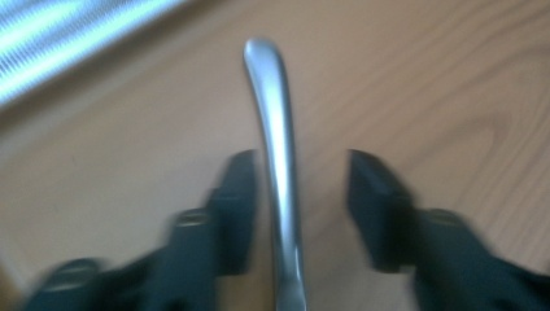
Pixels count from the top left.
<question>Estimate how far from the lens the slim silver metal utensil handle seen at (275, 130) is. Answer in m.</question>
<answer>About 0.129 m.</answer>
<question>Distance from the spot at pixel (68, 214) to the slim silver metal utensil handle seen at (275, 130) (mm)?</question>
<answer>About 91 mm.</answer>
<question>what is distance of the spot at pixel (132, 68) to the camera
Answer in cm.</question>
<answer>About 12.8 cm.</answer>
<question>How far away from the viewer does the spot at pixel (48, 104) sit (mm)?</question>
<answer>About 117 mm.</answer>
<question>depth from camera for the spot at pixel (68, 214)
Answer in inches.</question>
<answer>About 4.3 in.</answer>
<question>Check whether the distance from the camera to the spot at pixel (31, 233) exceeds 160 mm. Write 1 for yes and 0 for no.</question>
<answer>0</answer>
